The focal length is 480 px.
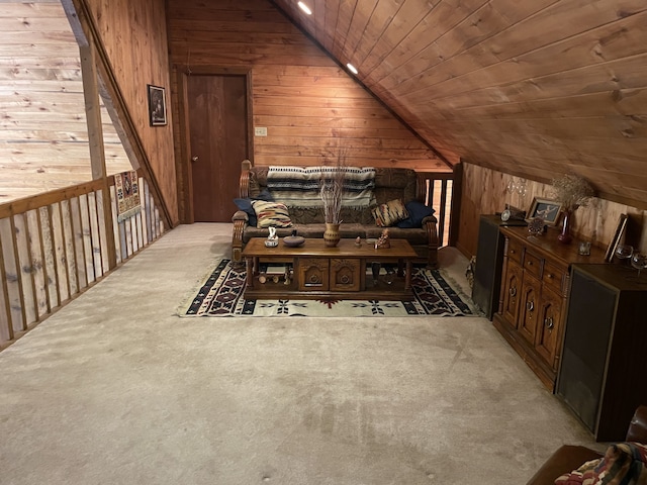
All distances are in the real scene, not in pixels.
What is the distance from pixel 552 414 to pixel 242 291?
96.7 inches

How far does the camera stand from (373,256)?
3.75 m

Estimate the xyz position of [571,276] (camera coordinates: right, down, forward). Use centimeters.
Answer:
(122, 17, 234)

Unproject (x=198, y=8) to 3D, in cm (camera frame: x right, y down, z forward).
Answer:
(-155, -291, 593)

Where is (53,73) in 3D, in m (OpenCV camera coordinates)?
(-2.41, -1.51, 4.24)

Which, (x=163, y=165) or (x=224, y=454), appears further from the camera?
(x=163, y=165)

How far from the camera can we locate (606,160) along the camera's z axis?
232 cm

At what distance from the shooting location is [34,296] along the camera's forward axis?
10.9ft

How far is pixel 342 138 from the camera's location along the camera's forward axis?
633cm

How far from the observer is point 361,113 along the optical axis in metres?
6.29

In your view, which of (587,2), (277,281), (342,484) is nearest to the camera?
(587,2)

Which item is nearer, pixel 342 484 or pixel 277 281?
pixel 342 484

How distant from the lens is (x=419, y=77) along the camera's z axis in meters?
3.43

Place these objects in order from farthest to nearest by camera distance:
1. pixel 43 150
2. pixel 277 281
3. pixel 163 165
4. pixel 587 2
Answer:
1. pixel 163 165
2. pixel 43 150
3. pixel 277 281
4. pixel 587 2

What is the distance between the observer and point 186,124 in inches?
249

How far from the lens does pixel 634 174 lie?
223 cm

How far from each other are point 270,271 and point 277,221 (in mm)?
495

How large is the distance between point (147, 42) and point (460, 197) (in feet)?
12.9

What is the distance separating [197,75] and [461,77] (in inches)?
176

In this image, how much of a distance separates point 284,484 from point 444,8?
2046 millimetres

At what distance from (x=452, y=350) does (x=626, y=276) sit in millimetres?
1141

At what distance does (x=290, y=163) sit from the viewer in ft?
21.0

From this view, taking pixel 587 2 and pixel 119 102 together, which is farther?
pixel 119 102
